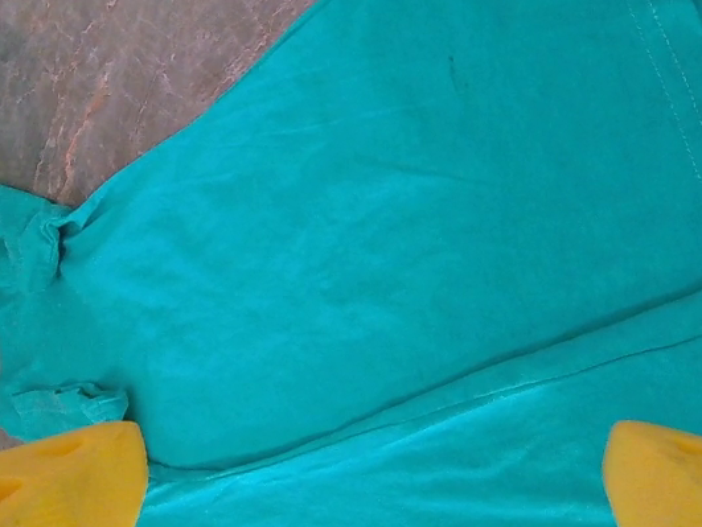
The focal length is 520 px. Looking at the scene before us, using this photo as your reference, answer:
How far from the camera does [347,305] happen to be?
0.266 meters

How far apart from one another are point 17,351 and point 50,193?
0.512 feet

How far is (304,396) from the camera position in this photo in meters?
0.289

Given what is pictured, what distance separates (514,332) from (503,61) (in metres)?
0.114

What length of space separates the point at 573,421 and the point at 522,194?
97mm

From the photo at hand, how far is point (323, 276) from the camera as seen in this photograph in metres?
0.273

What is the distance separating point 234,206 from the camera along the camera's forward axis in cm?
30.0

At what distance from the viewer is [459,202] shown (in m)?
0.227

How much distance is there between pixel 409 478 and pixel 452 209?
137 millimetres

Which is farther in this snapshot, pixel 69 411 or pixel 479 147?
pixel 69 411

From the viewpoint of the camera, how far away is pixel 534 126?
0.205 meters

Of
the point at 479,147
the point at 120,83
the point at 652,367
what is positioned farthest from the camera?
the point at 120,83

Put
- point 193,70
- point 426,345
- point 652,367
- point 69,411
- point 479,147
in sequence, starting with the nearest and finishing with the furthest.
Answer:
1. point 652,367
2. point 479,147
3. point 426,345
4. point 193,70
5. point 69,411

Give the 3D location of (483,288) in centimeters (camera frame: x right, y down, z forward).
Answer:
(5.8, 1.1, 22.6)

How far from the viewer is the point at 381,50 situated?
0.237 metres

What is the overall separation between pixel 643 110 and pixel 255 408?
251mm

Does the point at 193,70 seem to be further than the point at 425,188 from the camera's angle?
Yes

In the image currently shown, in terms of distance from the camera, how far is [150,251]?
346 millimetres

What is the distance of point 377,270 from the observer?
0.834 ft

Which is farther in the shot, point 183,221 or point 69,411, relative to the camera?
point 69,411

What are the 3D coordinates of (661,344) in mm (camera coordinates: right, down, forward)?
(118, 31, 190)

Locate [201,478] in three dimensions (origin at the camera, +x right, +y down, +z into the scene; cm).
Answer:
(-9.7, 14.0, 34.3)

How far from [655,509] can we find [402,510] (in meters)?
0.208
